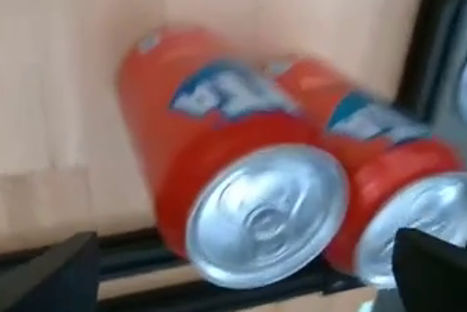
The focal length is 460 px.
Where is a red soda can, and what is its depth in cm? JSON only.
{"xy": [246, 181], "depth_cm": 15.2}
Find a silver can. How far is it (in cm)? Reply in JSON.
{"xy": [271, 203], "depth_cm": 16.1}
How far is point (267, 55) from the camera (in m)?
0.267
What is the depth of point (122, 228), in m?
0.307
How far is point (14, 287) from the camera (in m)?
0.077
